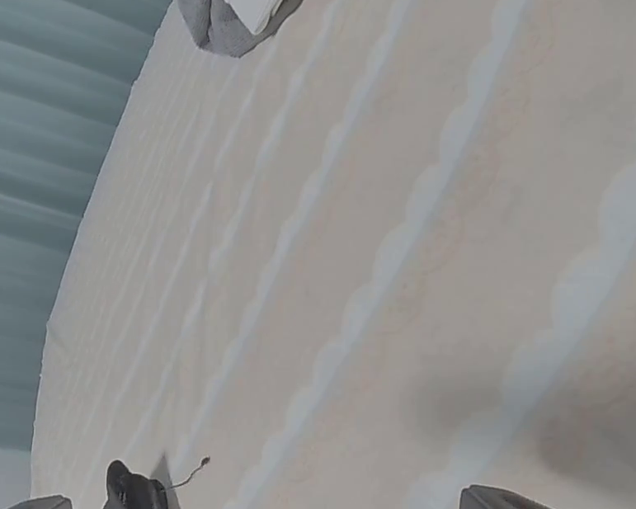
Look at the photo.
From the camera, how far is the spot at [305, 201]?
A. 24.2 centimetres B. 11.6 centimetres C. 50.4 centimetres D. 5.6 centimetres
A
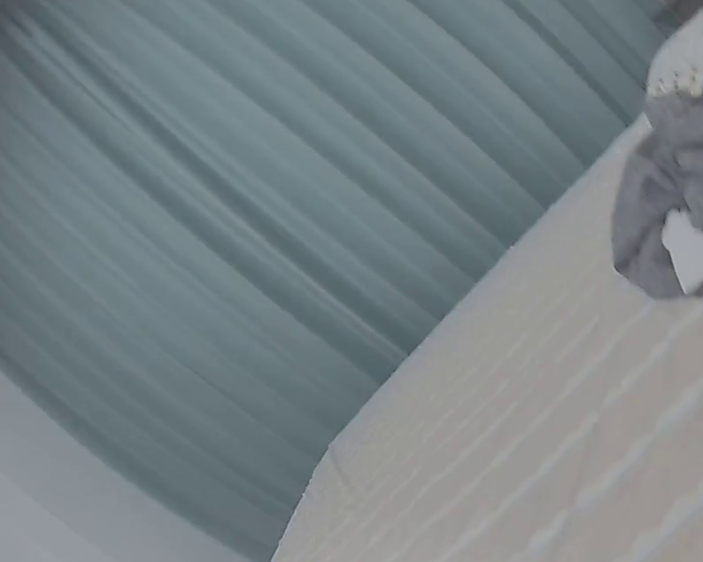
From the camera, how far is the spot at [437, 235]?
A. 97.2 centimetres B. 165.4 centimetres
B
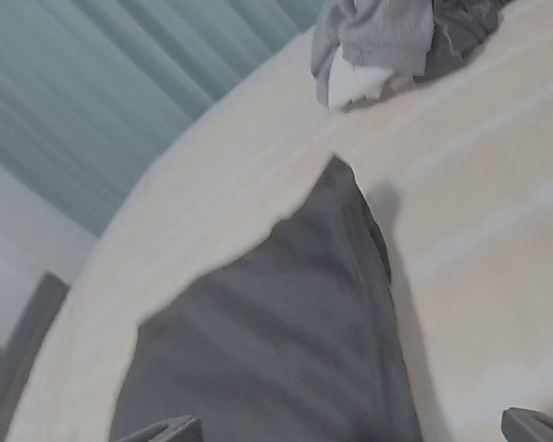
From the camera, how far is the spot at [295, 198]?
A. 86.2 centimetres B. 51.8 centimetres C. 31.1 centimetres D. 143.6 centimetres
C
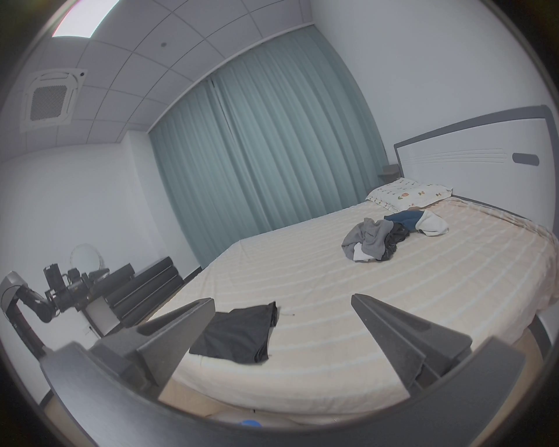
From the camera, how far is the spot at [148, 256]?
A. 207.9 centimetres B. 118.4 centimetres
A
